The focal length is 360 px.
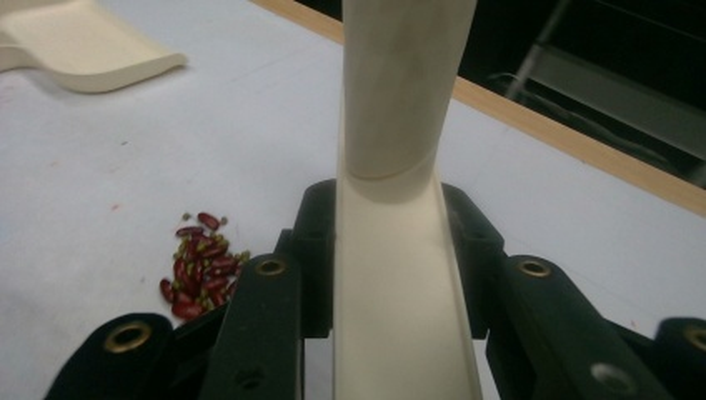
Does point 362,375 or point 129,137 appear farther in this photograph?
point 129,137

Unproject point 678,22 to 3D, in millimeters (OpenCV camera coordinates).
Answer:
(1028, -558, 1138)

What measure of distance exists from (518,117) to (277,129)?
29.0 centimetres

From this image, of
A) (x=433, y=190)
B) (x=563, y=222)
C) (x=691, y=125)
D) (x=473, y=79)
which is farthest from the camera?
(x=473, y=79)

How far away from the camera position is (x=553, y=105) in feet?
5.104

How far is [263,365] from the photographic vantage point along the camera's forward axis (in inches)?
1.96

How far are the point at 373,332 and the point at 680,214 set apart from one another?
0.391m

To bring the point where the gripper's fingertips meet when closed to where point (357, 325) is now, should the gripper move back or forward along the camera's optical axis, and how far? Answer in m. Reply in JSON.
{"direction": "back", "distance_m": 0.038}

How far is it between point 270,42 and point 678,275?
0.438 metres

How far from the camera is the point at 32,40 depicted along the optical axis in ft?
1.083

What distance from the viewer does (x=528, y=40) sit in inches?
56.56

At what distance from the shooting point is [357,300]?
0.077m

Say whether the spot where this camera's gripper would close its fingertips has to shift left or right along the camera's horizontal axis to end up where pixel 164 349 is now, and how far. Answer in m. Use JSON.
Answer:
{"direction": "left", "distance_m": 0.038}

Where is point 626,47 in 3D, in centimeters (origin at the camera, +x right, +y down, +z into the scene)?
(95.6, -53.0, 125.0)

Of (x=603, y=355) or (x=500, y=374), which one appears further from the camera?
(x=500, y=374)

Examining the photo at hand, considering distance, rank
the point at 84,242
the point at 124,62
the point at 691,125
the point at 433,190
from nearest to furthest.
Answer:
1. the point at 433,190
2. the point at 84,242
3. the point at 124,62
4. the point at 691,125

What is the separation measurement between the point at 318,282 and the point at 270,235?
0.529 ft

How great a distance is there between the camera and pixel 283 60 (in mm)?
386

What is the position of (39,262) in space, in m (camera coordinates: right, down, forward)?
(-0.171, 0.034, 0.196)

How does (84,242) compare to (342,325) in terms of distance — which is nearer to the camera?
(342,325)

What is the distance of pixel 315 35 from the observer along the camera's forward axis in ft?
1.442

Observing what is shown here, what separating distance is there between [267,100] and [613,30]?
4.697 feet

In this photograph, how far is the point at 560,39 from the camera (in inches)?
53.18

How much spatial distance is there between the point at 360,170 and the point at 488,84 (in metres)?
1.759

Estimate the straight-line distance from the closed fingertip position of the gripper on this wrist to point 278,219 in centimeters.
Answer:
14.4

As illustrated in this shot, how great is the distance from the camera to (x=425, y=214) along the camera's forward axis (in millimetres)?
91

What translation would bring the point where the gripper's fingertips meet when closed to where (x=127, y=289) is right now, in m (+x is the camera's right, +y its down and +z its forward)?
(-0.131, 0.042, 0.082)
